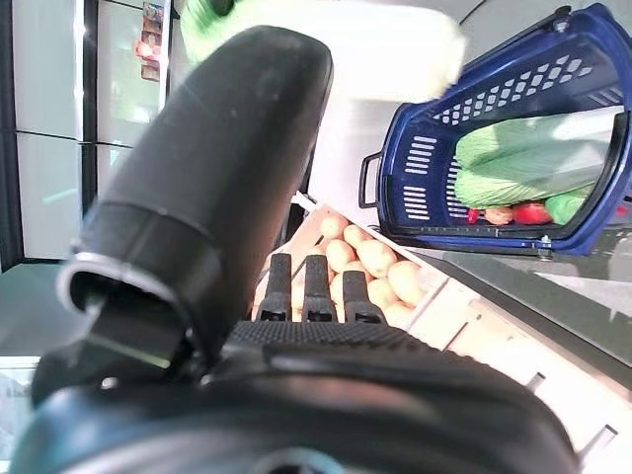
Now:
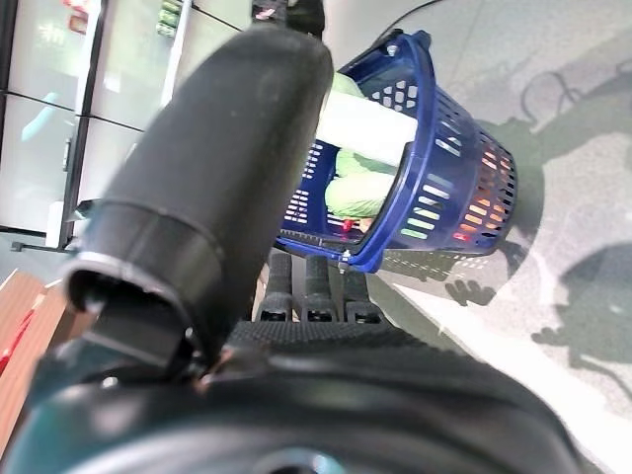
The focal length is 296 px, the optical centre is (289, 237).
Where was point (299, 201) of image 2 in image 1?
[415, 198]
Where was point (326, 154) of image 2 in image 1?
[442, 147]
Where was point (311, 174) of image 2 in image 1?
[425, 169]
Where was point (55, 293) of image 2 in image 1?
hidden
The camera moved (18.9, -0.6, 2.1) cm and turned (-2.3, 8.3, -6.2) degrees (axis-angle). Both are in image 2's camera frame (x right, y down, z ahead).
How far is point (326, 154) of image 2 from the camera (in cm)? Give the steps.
In image 1: (442, 147)
Lens distortion: small
Without the rotation = (442, 147) rotated by (2.3, -8.3, 6.2) degrees = (401, 154)
Shift in x = 401 - 326 = 75 px
Pixels from centre = 401 - 289 = 112 px
Depth = (focal length * move right - pixels from centre * move ahead) / shift = (296 * 18.9 - 112 * 2.1) / 75 = (5594.4 - 235.2) / 75 = 5359.2 / 75 = 71.5 cm
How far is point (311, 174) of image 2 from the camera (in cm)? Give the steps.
In image 1: (425, 169)
Lens distortion: small
Without the rotation = (425, 169) rotated by (2.3, -8.3, 6.2) degrees = (384, 173)
Shift in x = 384 - 311 = 73 px
Pixels from centre = 384 - 289 = 95 px
Depth = (focal length * move right - pixels from centre * move ahead) / shift = (296 * 18.9 - 95 * 2.1) / 73 = (5594.4 - 199.5) / 73 = 5394.9 / 73 = 73.9 cm
